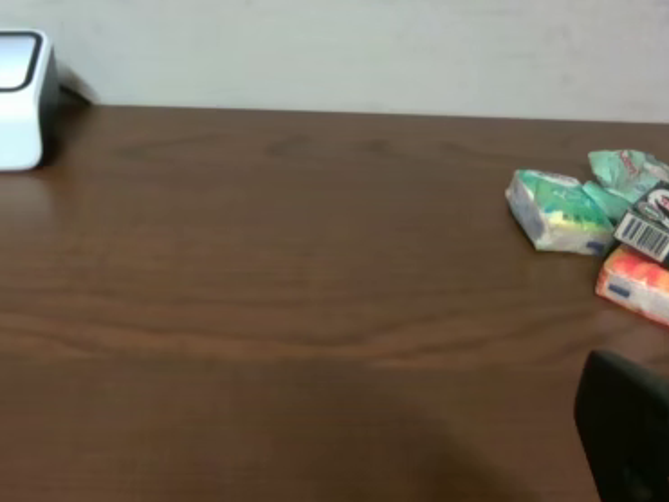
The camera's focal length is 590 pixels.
* **range to the small packet located at [559, 217] from gripper tips:** 373 mm.
